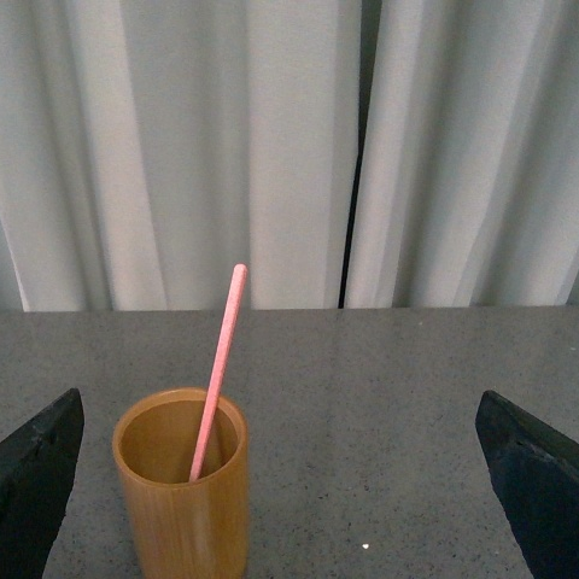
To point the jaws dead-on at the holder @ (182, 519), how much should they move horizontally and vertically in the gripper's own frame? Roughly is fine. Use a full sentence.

Aligning the claw with the holder @ (182, 519) in the tool frame takes 4 cm left and 18 cm down.

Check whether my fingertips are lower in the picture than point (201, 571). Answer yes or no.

No.

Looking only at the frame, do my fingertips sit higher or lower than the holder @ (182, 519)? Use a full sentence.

In the frame, the fingertips appear higher than the holder @ (182, 519).

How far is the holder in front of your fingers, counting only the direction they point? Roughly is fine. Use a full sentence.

To be level with the holder, the gripper must still advance 10 cm.

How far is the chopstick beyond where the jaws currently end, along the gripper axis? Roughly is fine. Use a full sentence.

Only counting the approach direction, the chopstick is forward of the fingertip plane by 17 cm.

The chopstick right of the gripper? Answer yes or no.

no

